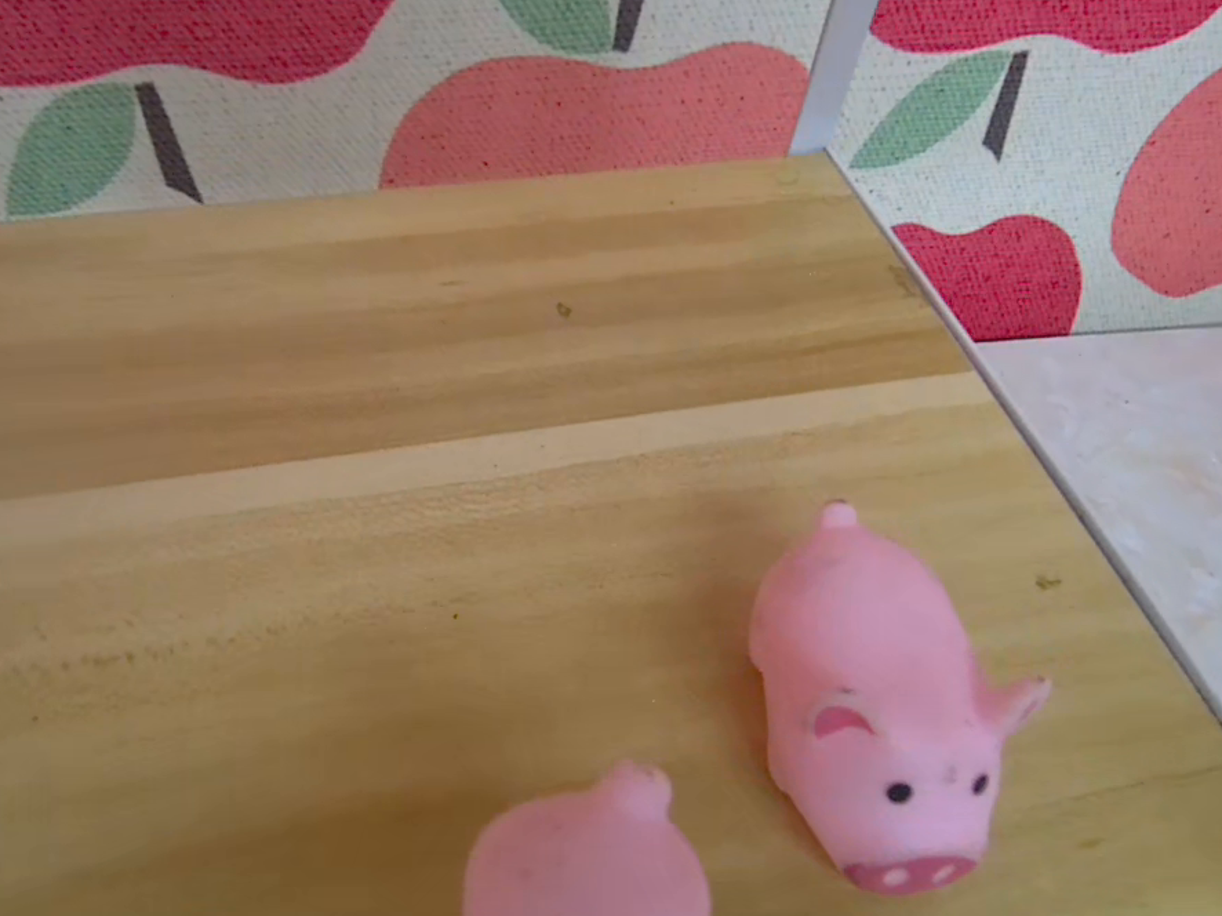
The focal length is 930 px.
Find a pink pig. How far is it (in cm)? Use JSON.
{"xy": [890, 724], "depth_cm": 11.9}
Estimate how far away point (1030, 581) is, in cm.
16.4
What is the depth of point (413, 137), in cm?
35.2
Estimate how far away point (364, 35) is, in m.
0.322
